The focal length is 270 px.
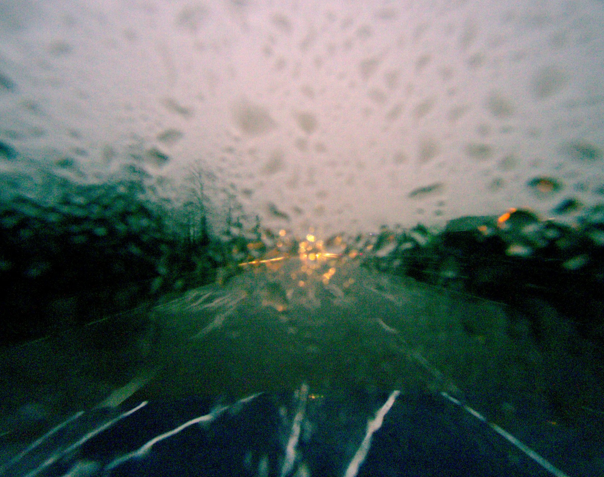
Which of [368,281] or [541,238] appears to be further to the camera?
[541,238]

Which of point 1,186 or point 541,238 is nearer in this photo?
point 541,238

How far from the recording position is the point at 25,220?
28.7 meters

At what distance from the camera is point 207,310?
27.9ft

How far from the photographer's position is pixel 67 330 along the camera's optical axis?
6.68 meters

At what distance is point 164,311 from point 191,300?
1.89 meters

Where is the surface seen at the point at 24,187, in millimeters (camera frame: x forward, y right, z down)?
(29422, -29225, -5275)

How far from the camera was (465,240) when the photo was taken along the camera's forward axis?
35.7 m

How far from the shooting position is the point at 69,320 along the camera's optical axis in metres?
7.76

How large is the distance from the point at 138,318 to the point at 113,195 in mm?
7886

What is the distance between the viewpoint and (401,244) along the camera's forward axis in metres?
61.1

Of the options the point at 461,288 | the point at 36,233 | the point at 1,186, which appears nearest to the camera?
the point at 461,288

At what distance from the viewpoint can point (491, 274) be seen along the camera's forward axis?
8.73 meters

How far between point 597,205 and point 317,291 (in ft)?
264

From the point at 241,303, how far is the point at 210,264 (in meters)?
27.5

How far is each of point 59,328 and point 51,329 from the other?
21.4 inches

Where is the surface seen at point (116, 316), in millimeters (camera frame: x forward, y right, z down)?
(8138, -5599, 2386)

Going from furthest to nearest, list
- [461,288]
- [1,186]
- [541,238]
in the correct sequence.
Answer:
[1,186] > [541,238] > [461,288]

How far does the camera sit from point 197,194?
5059cm

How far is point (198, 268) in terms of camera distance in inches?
1290

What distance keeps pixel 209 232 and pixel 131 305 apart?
1650 inches

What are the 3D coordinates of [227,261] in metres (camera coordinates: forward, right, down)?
(39.57, -10.87, 3.45)

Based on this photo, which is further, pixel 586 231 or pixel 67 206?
pixel 67 206
